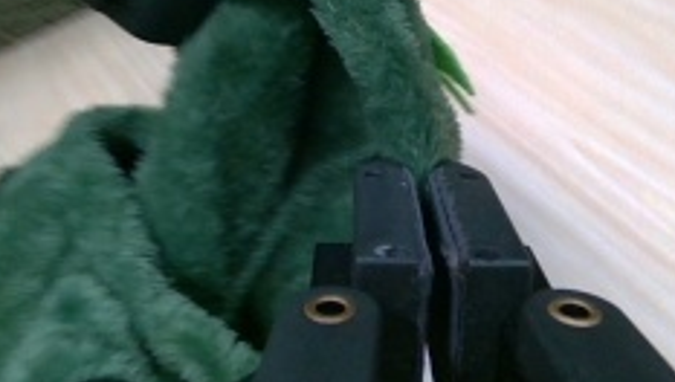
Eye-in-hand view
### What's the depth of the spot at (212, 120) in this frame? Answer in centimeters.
12.0 cm

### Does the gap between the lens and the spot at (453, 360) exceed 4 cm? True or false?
True

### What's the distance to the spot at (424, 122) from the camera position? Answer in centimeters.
10.2 cm

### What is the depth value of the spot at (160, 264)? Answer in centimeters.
14.0 cm

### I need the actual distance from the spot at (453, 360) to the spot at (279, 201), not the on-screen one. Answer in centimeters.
7.3 cm

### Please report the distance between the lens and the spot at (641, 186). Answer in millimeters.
252 mm

